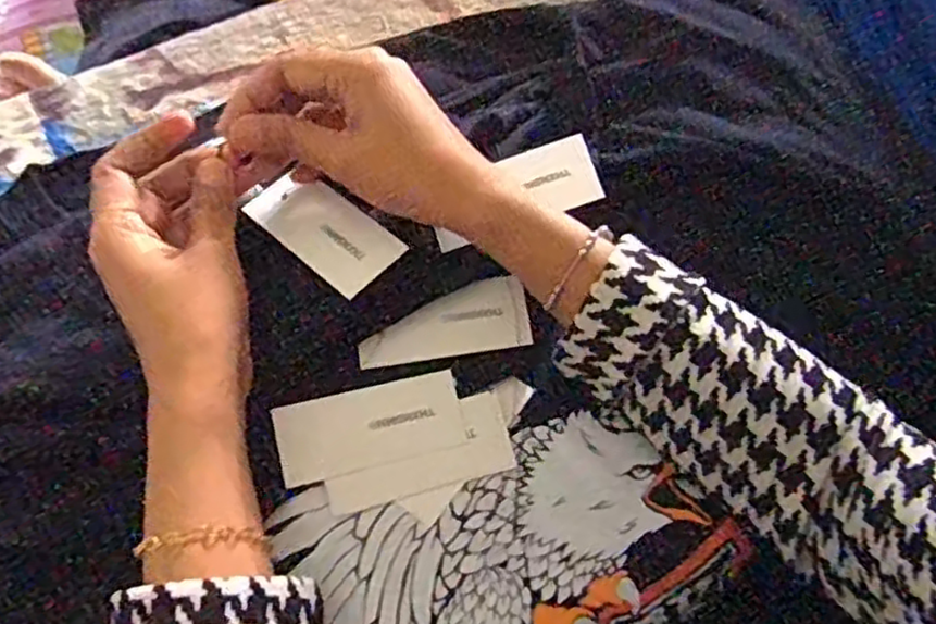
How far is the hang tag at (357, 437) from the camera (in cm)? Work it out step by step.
Endpoints: (277, 449), (459, 408)
Real size ≈ 9.3 cm
Size in the image = √((459 − 277)² + (449 − 408)²) = 187 px
Focal length ≈ 760 px
Distance = focal length × real size / size in the image = 760 × 9.3 / 187 = 37.8 cm
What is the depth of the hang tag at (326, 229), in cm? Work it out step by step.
Endpoints: (270, 184), (379, 275)
Real size ≈ 7.3 cm
Size in the image = √((379 − 270)² + (275 − 184)²) = 142 px
Distance = focal length × real size / size in the image = 760 × 7.3 / 142 = 39.1 cm
